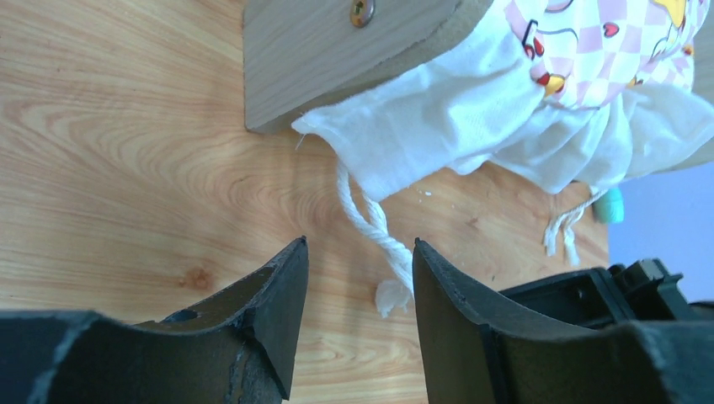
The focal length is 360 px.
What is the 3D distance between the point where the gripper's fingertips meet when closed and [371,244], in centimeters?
11.2

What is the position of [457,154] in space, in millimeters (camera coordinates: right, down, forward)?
(39, -21, 151)

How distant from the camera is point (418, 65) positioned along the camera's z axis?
0.129 meters

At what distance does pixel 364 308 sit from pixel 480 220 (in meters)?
0.178

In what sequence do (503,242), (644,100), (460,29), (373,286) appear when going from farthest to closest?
1. (503,242)
2. (644,100)
3. (373,286)
4. (460,29)

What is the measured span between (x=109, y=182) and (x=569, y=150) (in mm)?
292

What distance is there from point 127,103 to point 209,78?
43 millimetres

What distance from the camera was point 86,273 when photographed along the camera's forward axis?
0.481 ft

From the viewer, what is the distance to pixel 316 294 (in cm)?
22.3

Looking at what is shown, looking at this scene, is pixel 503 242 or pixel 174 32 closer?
pixel 174 32

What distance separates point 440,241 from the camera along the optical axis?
0.319m

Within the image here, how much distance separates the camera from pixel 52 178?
0.142 meters

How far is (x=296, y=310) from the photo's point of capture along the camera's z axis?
126mm

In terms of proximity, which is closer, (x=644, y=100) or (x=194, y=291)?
(x=194, y=291)

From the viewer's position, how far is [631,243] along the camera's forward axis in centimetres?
70.6

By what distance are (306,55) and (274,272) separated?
0.334 feet

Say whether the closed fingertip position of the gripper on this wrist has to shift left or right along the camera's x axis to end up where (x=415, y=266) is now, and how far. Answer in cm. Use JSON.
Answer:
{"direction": "right", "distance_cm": 2.2}

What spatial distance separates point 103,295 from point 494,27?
0.188 metres

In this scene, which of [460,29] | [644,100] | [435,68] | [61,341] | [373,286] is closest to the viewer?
[61,341]

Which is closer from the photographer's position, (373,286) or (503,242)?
(373,286)

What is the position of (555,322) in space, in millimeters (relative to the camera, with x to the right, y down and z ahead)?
(39, 24, 74)

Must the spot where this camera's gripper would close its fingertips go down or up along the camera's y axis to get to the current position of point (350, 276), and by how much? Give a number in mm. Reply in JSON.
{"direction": "down", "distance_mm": 30}

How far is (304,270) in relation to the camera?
0.143 m

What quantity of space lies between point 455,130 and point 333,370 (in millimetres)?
164

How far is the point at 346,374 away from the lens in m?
0.233

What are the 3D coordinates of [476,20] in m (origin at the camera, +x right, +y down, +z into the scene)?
(0.035, -0.057, 0.111)

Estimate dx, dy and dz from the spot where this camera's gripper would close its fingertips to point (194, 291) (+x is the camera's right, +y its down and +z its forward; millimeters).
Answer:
(-80, 24, 25)
